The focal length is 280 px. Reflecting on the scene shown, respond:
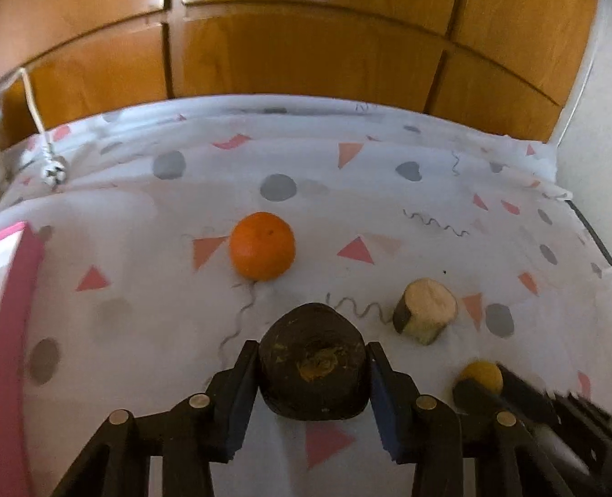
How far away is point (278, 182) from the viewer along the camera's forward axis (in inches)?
9.06

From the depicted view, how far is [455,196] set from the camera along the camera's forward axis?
0.854ft

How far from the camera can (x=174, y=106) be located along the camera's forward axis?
294 millimetres

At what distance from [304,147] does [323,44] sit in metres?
0.19

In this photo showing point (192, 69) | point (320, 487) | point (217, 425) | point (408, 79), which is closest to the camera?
point (217, 425)

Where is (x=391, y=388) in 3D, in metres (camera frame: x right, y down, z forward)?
(0.028, 0.045, 0.080)

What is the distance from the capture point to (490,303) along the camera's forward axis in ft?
0.56

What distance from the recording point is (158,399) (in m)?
0.10

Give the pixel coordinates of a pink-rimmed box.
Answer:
(14, 321)

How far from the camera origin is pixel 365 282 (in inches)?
6.83

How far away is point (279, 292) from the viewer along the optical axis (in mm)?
159

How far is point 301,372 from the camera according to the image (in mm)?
96

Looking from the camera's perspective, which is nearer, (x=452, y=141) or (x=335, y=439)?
(x=335, y=439)

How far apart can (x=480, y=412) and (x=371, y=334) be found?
7.6 cm

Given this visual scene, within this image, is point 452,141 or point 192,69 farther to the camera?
point 452,141

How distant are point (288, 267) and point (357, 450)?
0.10m

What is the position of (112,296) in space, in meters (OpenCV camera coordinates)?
(-0.117, 0.026, 0.137)

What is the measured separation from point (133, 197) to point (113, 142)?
5.98 inches

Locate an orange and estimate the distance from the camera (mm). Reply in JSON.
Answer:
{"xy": [262, 252], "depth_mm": 146}
